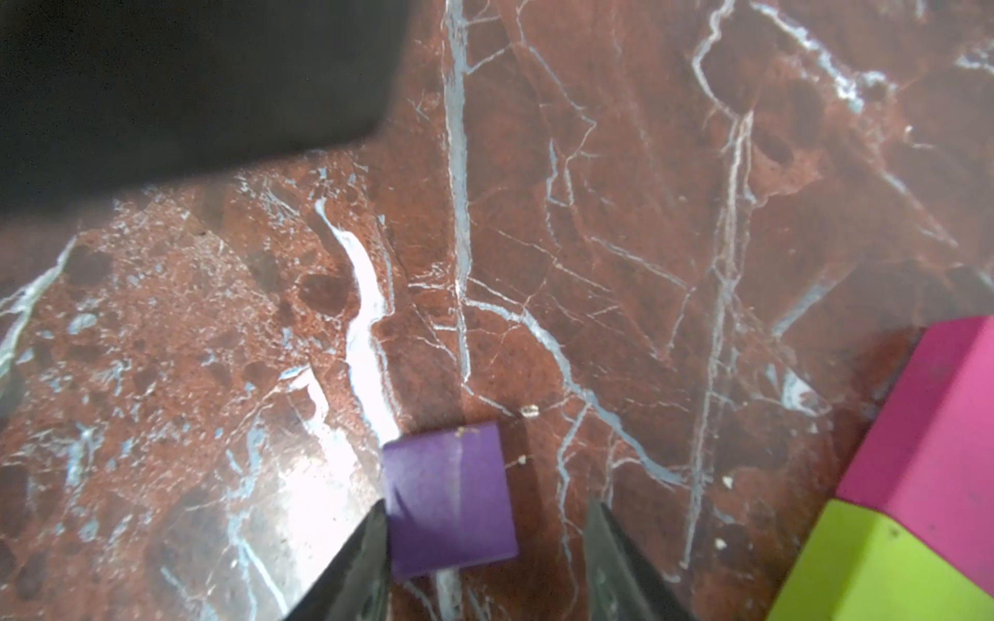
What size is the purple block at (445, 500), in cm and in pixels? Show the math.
Physical size ≈ 3.0 cm
Edges: (386, 511), (508, 490)
Apparent size = sqrt((508 - 386)^2 + (511 - 490)^2) = 124 px
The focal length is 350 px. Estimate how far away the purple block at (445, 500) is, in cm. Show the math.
Depth = focal length * physical size / apparent size = 350 * 3.0 / 124 = 8.5 cm
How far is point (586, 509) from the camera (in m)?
0.098
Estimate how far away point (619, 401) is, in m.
0.104
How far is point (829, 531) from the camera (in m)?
0.091
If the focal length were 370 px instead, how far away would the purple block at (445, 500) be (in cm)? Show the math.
Depth = focal length * physical size / apparent size = 370 * 3.0 / 124 = 9.0 cm
